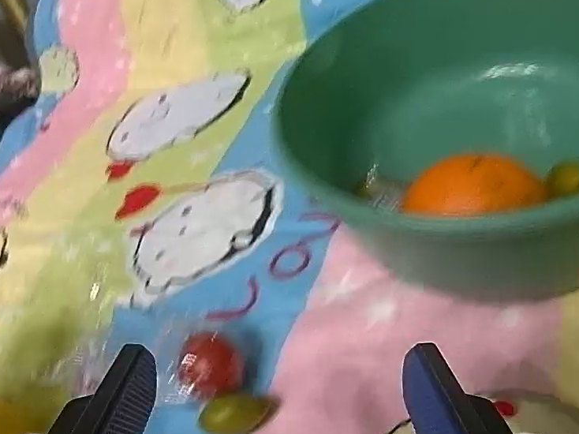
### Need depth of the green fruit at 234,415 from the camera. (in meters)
Roughly 0.190 m

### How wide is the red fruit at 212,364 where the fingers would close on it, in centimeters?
Roughly 2.9 cm

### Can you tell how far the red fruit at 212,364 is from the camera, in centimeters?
Roughly 20.2 cm

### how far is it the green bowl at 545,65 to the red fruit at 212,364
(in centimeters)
Roughly 25.6 cm

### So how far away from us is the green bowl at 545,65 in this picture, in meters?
Roughly 0.258 m

